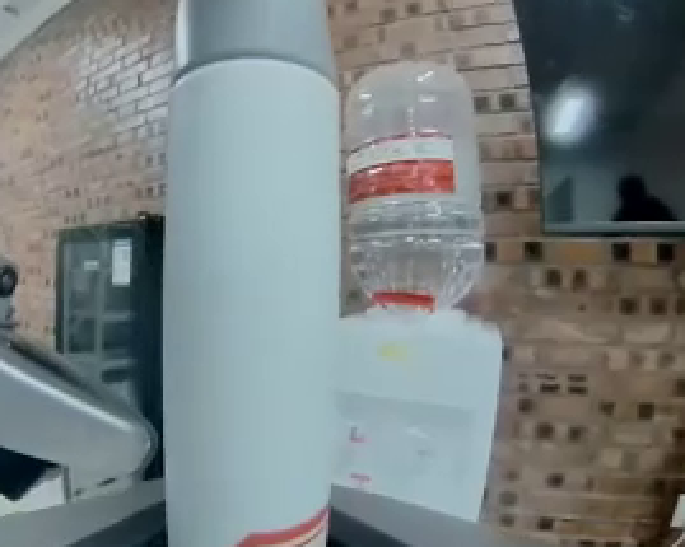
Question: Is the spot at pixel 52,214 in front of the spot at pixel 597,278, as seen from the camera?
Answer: no

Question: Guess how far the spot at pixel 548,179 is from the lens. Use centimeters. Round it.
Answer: 57 centimetres

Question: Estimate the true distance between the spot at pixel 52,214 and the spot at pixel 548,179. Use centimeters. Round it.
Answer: 208 centimetres

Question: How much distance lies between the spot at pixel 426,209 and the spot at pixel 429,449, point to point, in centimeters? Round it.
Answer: 39 centimetres

